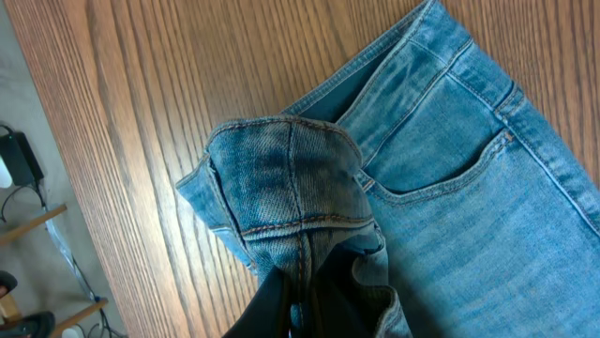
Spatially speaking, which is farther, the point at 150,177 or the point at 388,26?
the point at 150,177

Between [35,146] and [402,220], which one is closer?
[402,220]

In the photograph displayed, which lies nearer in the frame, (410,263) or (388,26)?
(388,26)

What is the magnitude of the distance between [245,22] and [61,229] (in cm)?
138.3

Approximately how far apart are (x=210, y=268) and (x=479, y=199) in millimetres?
232

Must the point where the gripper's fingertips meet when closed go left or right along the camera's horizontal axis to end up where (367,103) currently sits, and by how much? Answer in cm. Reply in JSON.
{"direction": "right", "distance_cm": 5.1}

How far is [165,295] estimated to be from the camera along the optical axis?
0.927ft

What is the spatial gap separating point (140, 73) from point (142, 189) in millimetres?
98

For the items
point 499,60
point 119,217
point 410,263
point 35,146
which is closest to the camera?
point 499,60

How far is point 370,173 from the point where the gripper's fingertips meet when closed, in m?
0.158

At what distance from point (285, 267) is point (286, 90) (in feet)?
0.576

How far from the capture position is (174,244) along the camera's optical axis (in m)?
0.272

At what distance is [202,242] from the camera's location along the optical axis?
0.269 m

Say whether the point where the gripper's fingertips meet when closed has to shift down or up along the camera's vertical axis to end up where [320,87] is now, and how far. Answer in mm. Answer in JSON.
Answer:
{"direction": "up", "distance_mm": 97}

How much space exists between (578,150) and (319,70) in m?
0.200

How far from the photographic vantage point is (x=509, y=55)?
21.6 centimetres

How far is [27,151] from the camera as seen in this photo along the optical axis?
3.697 ft

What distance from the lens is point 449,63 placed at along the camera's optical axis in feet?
0.717

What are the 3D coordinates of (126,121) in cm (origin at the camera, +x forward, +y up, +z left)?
(25.7, 4.2, 14.9)

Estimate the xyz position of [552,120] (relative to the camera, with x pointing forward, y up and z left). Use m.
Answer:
(0.220, 0.036, -0.183)

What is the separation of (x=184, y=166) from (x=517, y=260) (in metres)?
0.282

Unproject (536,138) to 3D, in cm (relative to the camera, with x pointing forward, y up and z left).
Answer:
(22.1, 2.4, -17.3)

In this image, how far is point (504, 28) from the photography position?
0.213m

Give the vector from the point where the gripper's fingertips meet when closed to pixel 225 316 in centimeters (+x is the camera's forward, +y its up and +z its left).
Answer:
(18.4, -10.1, 6.9)

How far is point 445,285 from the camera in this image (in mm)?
250

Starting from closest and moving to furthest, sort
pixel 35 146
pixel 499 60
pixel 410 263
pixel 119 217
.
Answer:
pixel 499 60
pixel 410 263
pixel 119 217
pixel 35 146

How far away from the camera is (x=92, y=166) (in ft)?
0.880
